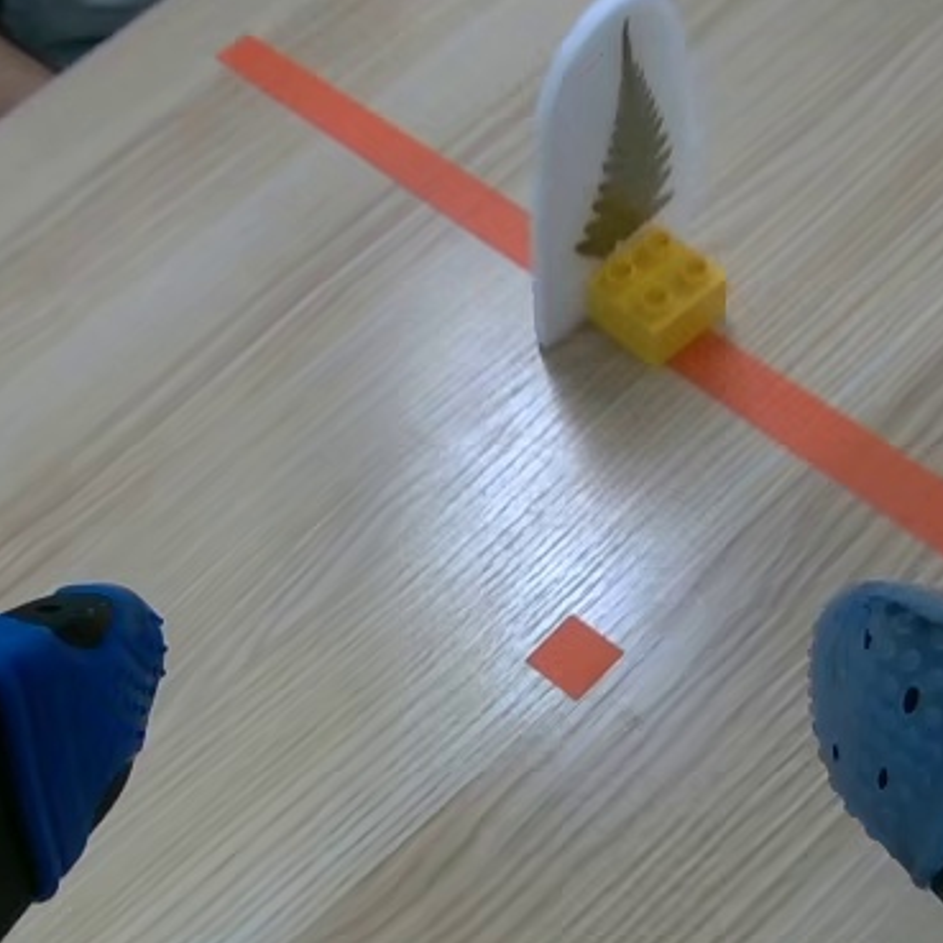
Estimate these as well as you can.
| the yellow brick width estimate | 0.039 m. |
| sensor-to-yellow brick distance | 0.316 m. |
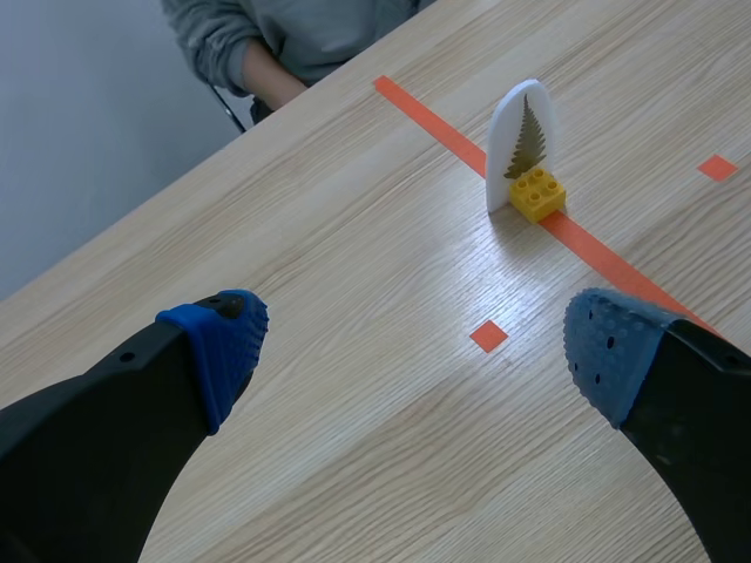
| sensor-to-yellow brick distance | 0.362 m. |
